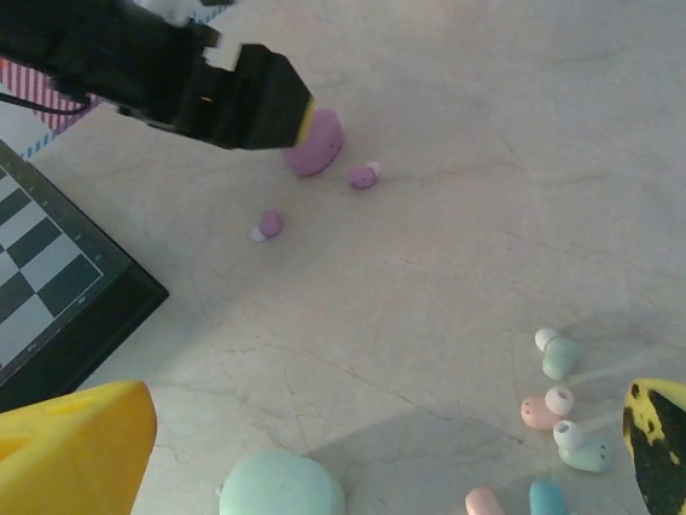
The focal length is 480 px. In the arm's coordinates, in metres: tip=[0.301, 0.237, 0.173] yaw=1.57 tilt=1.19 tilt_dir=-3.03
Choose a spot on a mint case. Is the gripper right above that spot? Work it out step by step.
Mint case: pixel (280, 485)
Where the gripper would land: below the picture
Offset right in the picture ≈ -0.089 m
Offset up in the picture ≈ 0.020 m
Picture right, in the arm's axes = (cos(yaw), sin(yaw)) = (cos(1.57), sin(1.57)) = (0.001, 1.000)
Picture up, in the arm's axes = (-sin(yaw), cos(yaw)) = (-1.000, 0.001)
Move = offset right × picture right + offset up × picture up = -0.089 × (0.001, 1.000) + 0.020 × (-1.000, 0.001) = (-0.020, -0.089) m
Goal = tip + move = (0.301, 0.237) + (-0.020, -0.089) = (0.281, 0.148) m
Distance to move = √((-0.020)² + (-0.089)²) = 0.091 m
Lined up (within 0.02 m)? 0.091 ≥ 0.02, so no
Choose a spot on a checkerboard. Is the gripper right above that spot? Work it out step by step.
Checkerboard: pixel (48, 285)
Where the gripper would land: below the picture
Offset right in the picture ≈ -0.284 m
Offset up in the picture ≈ 0.157 m
Picture right, in the arm's axes = (cos(yaw), sin(yaw)) = (cos(1.57), sin(1.57)) = (0.001, 1.000)
Picture up, in the arm's axes = (-sin(yaw), cos(yaw)) = (-1.000, 0.001)
Move = offset right × picture right + offset up × picture up = -0.284 × (0.001, 1.000) + 0.157 × (-1.000, 0.001) = (-0.157, -0.284) m
Goal = tip + move = (0.301, 0.237) + (-0.157, -0.284) = (0.144, -0.047) m
Distance to move = √((-0.157)² + (-0.284)²) = 0.325 m
Lined up (within 0.02 m)? 0.325 ≥ 0.02, so no
